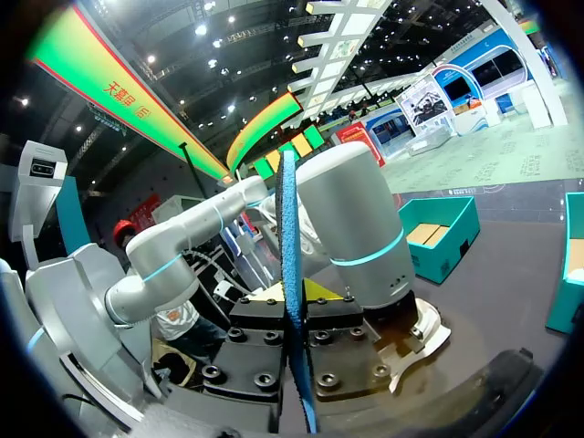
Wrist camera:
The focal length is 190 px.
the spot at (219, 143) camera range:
302.7 in
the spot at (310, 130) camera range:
306.3 in
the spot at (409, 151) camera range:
231.5 in
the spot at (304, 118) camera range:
320.0 in
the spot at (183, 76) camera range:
159.7 in
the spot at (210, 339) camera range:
43.6 in
